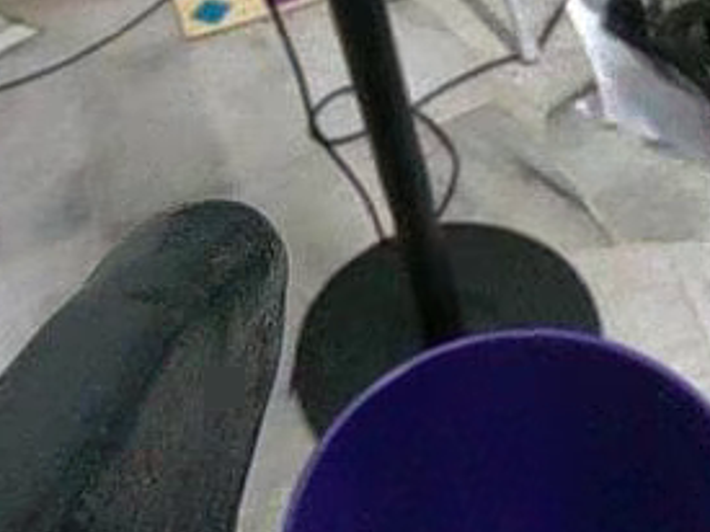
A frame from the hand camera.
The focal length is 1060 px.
| the spot at pixel (672, 205) range from camera | 104.3 centimeters |
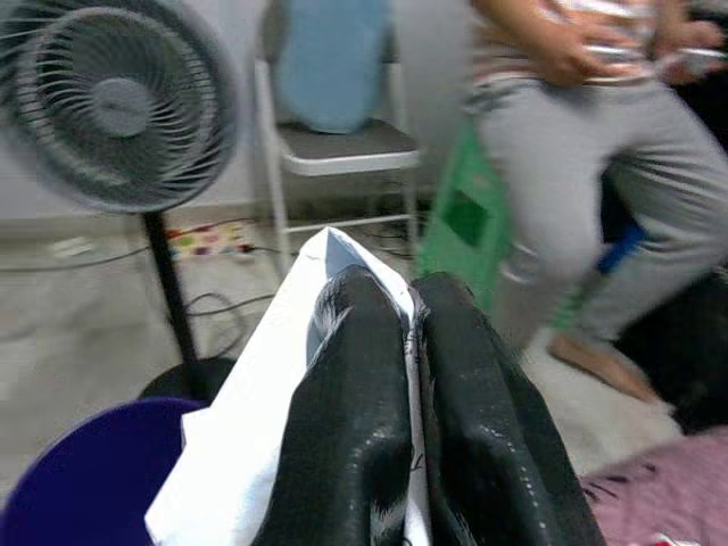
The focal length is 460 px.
| the spot at pixel (352, 168) range from camera | 114.6 centimeters |
